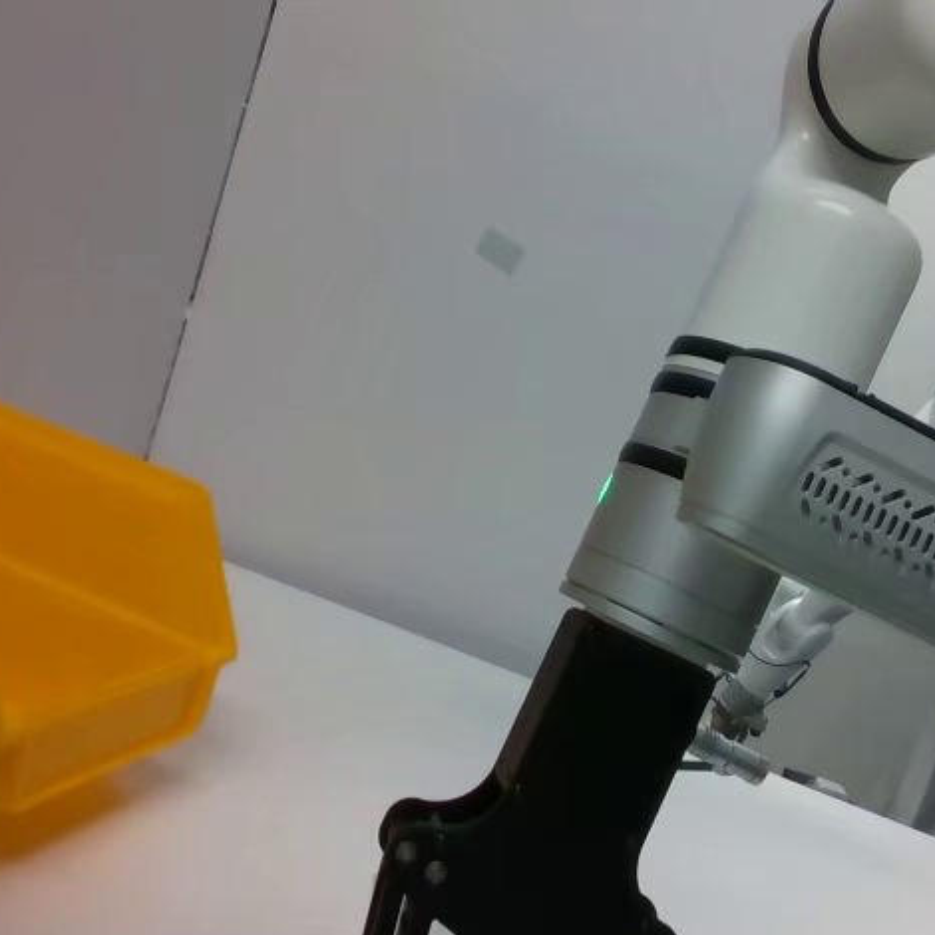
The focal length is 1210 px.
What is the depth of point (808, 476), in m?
0.306
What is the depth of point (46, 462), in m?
0.515
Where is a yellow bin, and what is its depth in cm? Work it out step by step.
Pixel: (44, 659)
Endpoints: (71, 432), (71, 830)
Size in the image = 830 - 432 = 398 px
Real size ~ 16.4 cm
Distance from the camera = focal length * real size / size in the image = 1210 * 16.4 / 398 = 49.9 cm
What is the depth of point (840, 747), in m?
2.554
